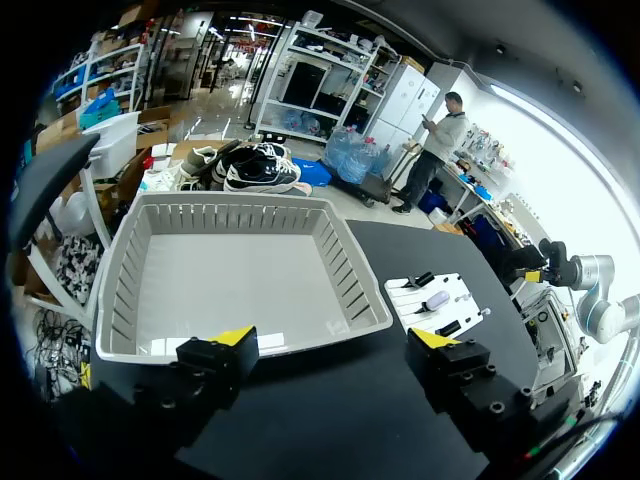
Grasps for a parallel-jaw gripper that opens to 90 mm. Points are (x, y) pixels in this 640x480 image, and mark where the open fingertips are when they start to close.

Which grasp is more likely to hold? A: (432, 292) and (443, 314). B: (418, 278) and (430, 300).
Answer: A

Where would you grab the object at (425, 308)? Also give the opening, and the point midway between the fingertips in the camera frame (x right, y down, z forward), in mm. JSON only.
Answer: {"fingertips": [[426, 294], [438, 314]], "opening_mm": 46, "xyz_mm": [187, 101, 364]}

